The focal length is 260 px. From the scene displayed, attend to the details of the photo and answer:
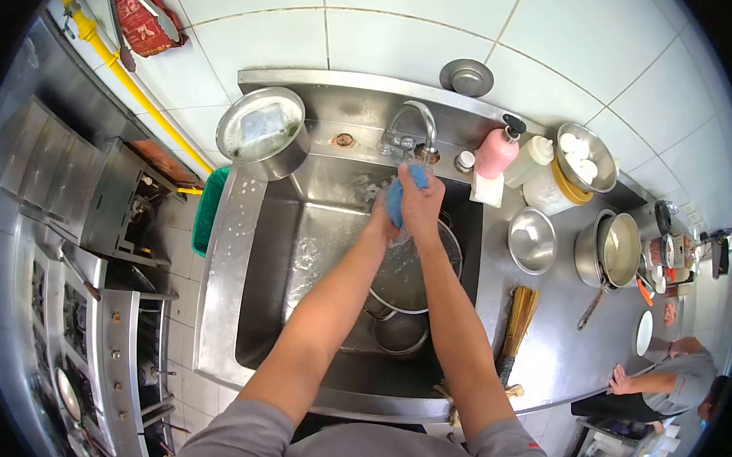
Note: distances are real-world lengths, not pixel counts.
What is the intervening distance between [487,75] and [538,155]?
20.3 cm

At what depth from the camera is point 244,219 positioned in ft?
1.744

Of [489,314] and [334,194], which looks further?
[334,194]

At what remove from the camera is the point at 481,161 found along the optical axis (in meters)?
0.539

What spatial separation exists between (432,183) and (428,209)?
0.145ft

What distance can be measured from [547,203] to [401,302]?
445 millimetres

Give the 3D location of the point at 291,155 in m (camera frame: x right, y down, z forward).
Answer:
(-0.161, -0.161, 0.526)

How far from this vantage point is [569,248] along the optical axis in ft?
1.831

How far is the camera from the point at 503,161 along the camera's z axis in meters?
0.502

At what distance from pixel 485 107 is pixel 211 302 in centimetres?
74.2

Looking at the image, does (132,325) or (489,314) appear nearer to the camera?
(489,314)

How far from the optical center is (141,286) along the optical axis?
1.004 metres

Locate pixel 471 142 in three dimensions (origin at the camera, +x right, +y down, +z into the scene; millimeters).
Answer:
(266, -218, 580)

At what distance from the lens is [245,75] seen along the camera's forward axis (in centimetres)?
45.2

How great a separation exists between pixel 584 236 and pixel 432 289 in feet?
1.832

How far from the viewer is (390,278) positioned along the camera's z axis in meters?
0.634

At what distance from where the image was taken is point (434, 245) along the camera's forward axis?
38.8 centimetres

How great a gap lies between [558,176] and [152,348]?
6.538 feet

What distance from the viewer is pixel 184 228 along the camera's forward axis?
4.449 ft

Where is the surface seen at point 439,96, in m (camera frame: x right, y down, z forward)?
(0.151, -0.273, 0.460)
